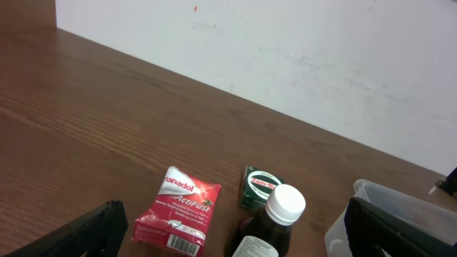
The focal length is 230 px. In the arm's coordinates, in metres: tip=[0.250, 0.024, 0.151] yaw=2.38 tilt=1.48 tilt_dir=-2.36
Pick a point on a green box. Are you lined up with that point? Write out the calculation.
Green box: at (259, 181)
Spot straight below the gripper: below the picture
Gap right in the picture ≈ 0.094 m
Gap up in the picture ≈ 0.181 m
Picture right, in the arm's axes = (cos(yaw), sin(yaw)) = (cos(2.38), sin(2.38)) = (-0.724, 0.690)
Picture up, in the arm's axes = (-sin(yaw), cos(yaw)) = (-0.690, -0.724)
Move = gap right × picture right + gap up × picture up = 0.094 × (-0.724, 0.690) + 0.181 × (-0.690, -0.724) = (-0.193, -0.066) m
Target = tip + move = (0.250, 0.024) + (-0.193, -0.066) = (0.057, -0.042) m
Length of the move = √((-0.193)² + (-0.066)²) = 0.204 m
Lined up (within 0.02 m)? 0.204 ≥ 0.02, so no
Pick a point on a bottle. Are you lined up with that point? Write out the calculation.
Bottle: at (262, 235)
Spot straight below the gripper: below the picture
Gap right in the picture ≈ 0.064 m
Gap up in the picture ≈ 0.061 m
Picture right, in the arm's axes = (cos(yaw), sin(yaw)) = (cos(2.38), sin(2.38)) = (-0.724, 0.690)
Picture up, in the arm's axes = (-sin(yaw), cos(yaw)) = (-0.690, -0.724)
Move = gap right × picture right + gap up × picture up = 0.064 × (-0.724, 0.690) + 0.061 × (-0.690, -0.724) = (-0.088, 0.000) m
Target = tip + move = (0.250, 0.024) + (-0.088, 0.000) = (0.162, 0.024) m
Length of the move = √((-0.088)² + 0.000²) = 0.088 m
Lined up (within 0.02 m)? 0.088 ≥ 0.02, so no
